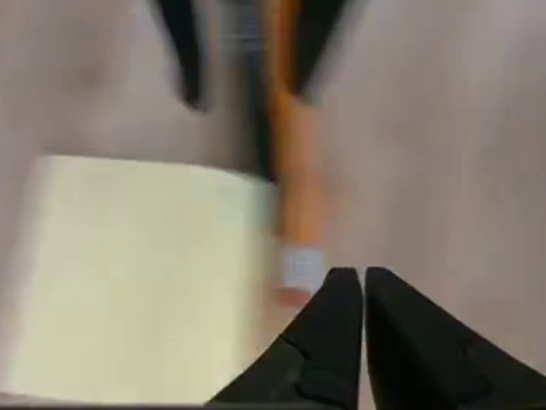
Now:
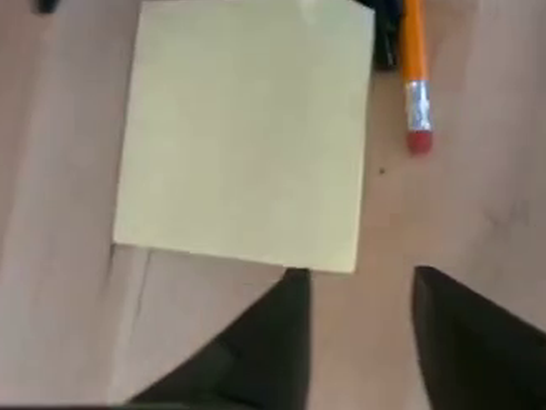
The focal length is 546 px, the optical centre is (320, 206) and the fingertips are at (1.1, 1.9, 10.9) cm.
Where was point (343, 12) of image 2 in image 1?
[233, 185]
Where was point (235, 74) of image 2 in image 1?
[129, 232]
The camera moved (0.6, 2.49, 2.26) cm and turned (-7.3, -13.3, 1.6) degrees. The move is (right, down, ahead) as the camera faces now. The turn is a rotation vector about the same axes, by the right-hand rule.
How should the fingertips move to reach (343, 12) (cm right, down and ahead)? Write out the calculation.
Same point in image 1: (233, 185)
Lens distortion: small
With the camera's turn undone = (233, 185) rotated by (7.3, 13.3, -1.6) degrees = (359, 116)
Disparity in y = 116 - 12 = 104 px
Pixels from centre = 116 - 206 = -90 px
Depth = (focal length · move down - pixels from centre · move ahead) / disparity = (546 · 2.49 - (-90) · 2.26) / 104 = (1359.54 - (-203.4)) / 104 = 1562.94 / 104 = 15.0 cm
Right of the camera = (x - centre x) · depth / focal length = (343 - 320) · 15.0 / 546 = 0.6 cm
Down from the camera = (y - centre y) · depth / focal length = (12 - 206) · 15.0 / 546 = -5.3 cm
Offset = (right, down, depth) - fingertips = (0.6, -5.3, 15.0) - (1.1, 1.9, 10.9) = (-0.5, -7.2, 4.1) cm
Would closing now pinch that exact spot? no
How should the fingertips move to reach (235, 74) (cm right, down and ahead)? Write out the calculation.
Same point in image 1: (129, 232)
Lens distortion: small
With the camera's turn undone = (129, 232) rotated by (7.3, 13.3, -1.6) degrees = (263, 166)
Disparity in y = 166 - 74 = 92 px
Pixels from centre = 166 - 206 = -40 px
Depth = (focal length · move down - pixels from centre · move ahead) / disparity = (546 · 2.49 - (-40) · 2.26) / 92 = (1359.54 - (-90.4)) / 92 = 1449.94 / 92 = 15.8 cm
Right of the camera = (x - centre x) · depth / focal length = (235 - 320) · 15.8 / 546 = -2.5 cm
Down from the camera = (y - centre y) · depth / focal length = (74 - 206) · 15.8 / 546 = -3.8 cm
Offset = (right, down, depth) - fingertips = (-2.5, -3.8, 15.8) - (1.1, 1.9, 10.9) = (-3.6, -5.7, 4.9) cm
Would closing now pinch that exact spot? no
